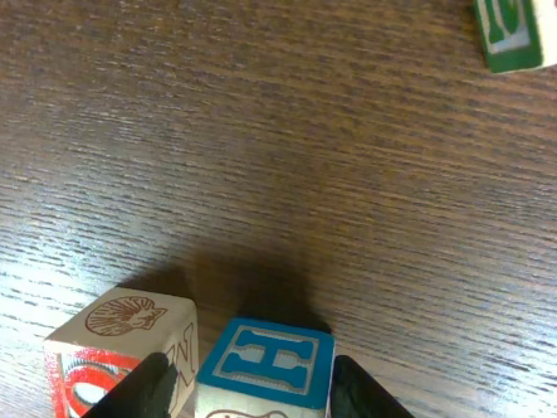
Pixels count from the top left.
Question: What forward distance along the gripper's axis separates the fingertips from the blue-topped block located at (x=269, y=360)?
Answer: 0.6 centimeters.

